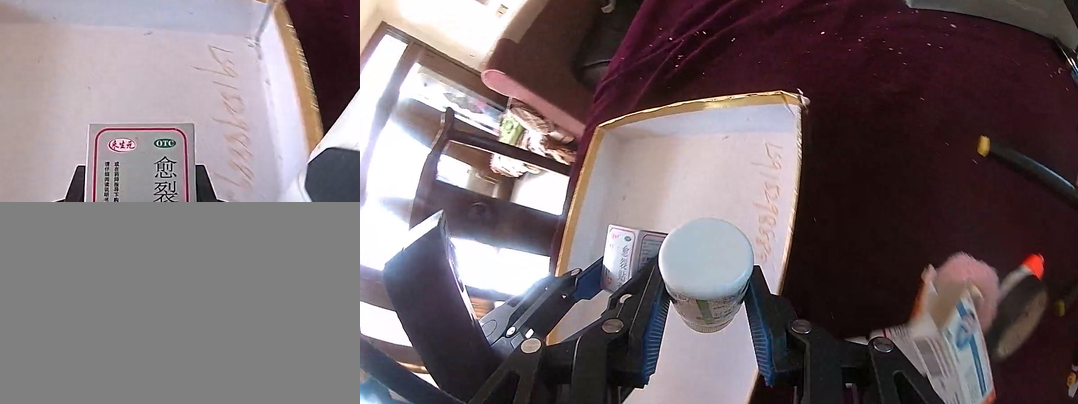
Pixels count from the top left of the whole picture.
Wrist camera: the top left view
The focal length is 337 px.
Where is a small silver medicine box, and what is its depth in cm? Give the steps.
Pixel: (141, 195)
Endpoints: (85, 196), (196, 196)
Size in pixels = 196 - 85 = 111 px
Actual size ≈ 3.2 cm
Depth = focal length * actual size / size in pixels = 337 * 3.2 / 111 = 9.7 cm
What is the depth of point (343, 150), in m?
0.074
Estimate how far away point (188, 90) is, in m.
0.197
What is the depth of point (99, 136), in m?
0.100
